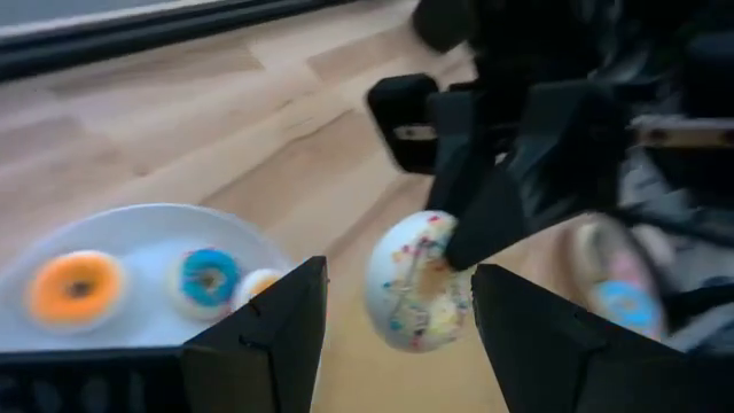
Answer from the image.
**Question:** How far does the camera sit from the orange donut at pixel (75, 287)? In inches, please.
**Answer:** About 8.4 inches.

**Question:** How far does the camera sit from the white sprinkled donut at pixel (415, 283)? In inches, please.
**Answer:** About 4.7 inches.

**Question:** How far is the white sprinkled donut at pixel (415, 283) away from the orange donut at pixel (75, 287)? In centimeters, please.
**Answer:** Just about 20.9 centimeters.

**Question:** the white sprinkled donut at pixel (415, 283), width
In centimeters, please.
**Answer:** Probably around 3.4 centimeters.

